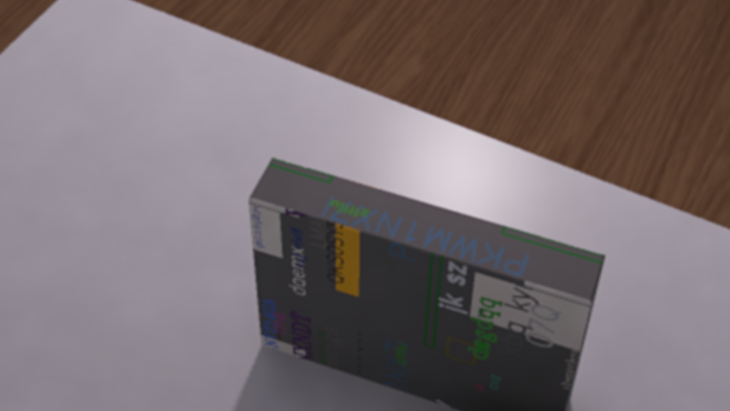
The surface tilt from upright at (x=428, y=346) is 0°.
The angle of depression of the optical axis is 51°.
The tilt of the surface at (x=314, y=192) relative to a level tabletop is 0°.
